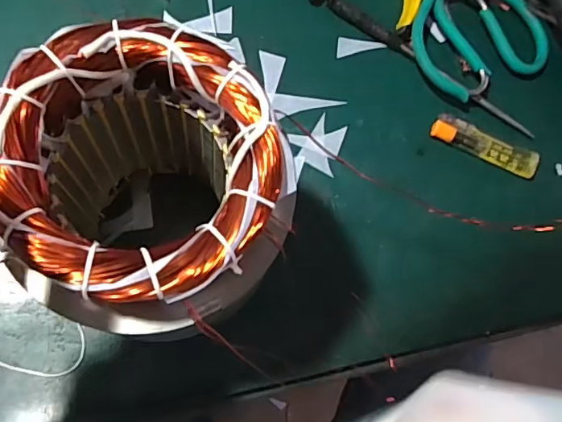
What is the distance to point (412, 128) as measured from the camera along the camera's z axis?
16.89 inches

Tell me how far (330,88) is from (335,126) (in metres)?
0.037

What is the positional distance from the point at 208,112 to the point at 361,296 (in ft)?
0.634

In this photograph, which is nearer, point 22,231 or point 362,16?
point 22,231

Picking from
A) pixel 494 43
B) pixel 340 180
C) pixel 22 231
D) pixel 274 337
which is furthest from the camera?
pixel 494 43

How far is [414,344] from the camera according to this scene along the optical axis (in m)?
0.365

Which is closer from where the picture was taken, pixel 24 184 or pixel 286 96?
pixel 24 184

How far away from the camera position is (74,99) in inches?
9.51

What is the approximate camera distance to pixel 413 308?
1.236 ft

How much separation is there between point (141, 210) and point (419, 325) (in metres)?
0.222

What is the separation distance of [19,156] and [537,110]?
416 millimetres

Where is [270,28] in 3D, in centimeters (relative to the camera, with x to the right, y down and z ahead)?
(-1.0, -16.0, 44.7)

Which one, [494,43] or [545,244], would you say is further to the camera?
[494,43]

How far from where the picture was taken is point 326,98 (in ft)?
1.412

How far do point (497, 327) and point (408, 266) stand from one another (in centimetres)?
8.0

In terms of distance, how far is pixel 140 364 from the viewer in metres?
0.351

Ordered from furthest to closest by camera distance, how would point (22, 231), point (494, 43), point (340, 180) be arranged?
point (494, 43)
point (340, 180)
point (22, 231)

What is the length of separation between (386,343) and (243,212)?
197 millimetres

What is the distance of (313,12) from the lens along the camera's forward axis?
1.497 feet

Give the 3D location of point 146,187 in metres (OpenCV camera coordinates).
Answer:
(-0.102, -0.018, 0.373)

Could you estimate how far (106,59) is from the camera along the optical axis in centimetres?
23.1

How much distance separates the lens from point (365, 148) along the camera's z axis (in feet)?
1.381

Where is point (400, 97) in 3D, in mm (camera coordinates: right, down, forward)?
(100, -95, 436)
